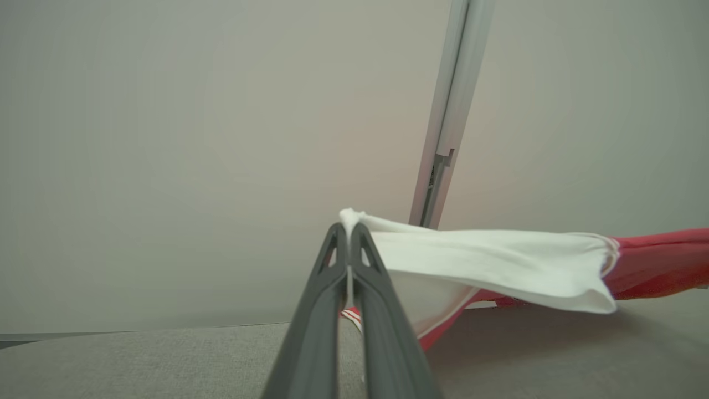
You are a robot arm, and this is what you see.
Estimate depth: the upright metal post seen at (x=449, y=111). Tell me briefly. The range from the camera to the upright metal post seen at (x=449, y=111) is 47.2 centimetres.
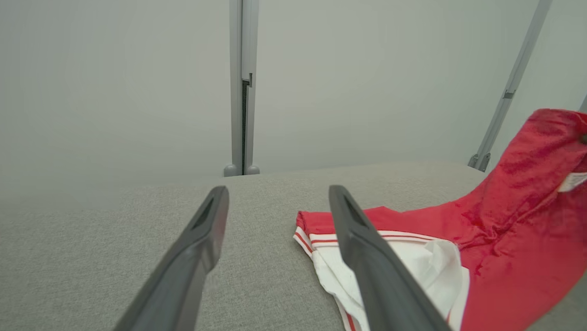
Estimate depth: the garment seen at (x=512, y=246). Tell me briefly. The range from the camera to the garment seen at (x=512, y=246) is 27.8 centimetres.
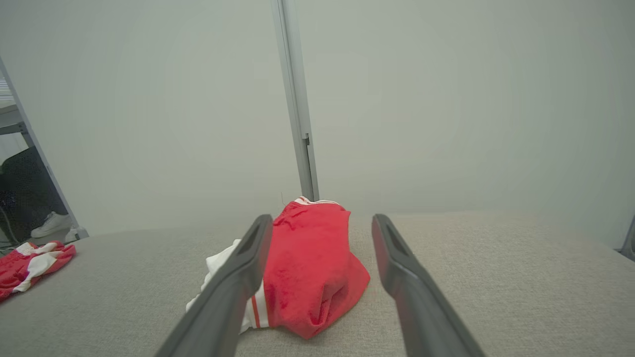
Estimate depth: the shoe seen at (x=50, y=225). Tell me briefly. The range from the camera to the shoe seen at (x=50, y=225) is 147.3 centimetres.
